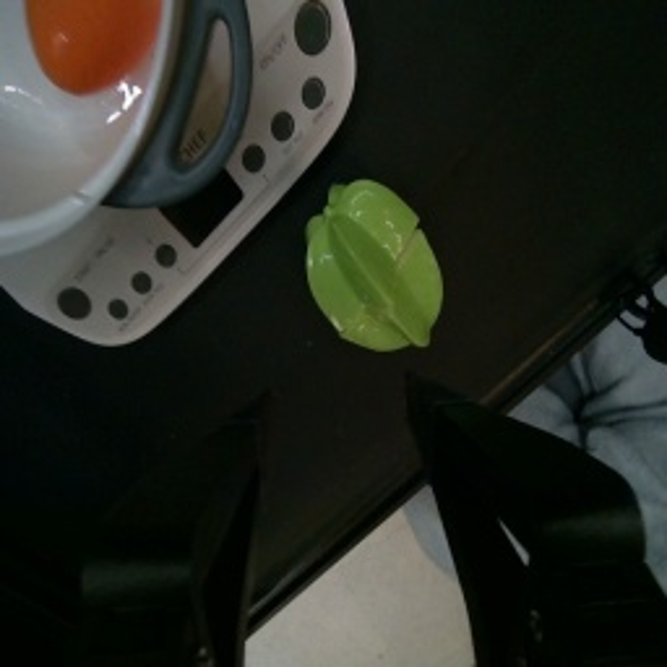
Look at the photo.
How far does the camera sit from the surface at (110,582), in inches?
About 2.7 in.
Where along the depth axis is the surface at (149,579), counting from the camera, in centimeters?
Approximately 6.8 cm.
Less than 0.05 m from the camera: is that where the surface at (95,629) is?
no
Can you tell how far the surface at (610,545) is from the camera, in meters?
The depth is 0.073 m.
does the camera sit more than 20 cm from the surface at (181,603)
no
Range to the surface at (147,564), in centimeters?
That's 6.9 cm.
